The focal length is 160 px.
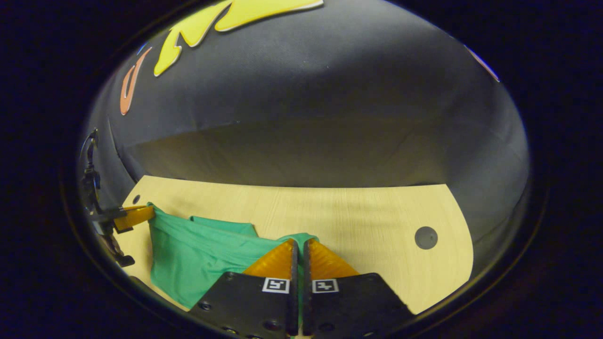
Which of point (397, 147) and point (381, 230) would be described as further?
point (381, 230)

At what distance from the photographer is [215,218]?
0.856ft

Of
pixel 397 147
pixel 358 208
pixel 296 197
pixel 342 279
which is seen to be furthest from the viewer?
pixel 296 197

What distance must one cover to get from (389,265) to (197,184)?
0.480 metres

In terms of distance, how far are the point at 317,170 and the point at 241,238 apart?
183 mm

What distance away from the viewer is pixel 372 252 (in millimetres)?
186

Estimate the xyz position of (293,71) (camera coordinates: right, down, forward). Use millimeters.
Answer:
(-10, -121, 124)

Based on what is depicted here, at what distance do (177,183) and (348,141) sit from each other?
493 mm

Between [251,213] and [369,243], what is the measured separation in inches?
8.73

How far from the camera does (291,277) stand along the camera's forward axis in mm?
73

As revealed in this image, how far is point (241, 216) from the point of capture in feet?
0.877

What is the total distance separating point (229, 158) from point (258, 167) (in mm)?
59

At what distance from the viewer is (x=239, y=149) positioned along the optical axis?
9.04 inches

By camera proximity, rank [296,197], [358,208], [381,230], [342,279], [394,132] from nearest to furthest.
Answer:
[342,279], [394,132], [381,230], [358,208], [296,197]

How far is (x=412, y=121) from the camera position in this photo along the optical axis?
149 mm

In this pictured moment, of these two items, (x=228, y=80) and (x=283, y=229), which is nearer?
(x=228, y=80)

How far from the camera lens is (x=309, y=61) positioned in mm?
113

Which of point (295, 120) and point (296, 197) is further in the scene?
point (296, 197)

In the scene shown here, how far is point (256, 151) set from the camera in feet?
0.762

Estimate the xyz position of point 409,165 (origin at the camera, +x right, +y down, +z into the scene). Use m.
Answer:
(0.195, -0.016, 0.225)

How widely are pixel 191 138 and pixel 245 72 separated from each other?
17.1 centimetres

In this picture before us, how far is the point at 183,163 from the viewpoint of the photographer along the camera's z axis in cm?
28.3

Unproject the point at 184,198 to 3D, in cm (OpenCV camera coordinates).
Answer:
(-31.1, 7.7, 30.4)
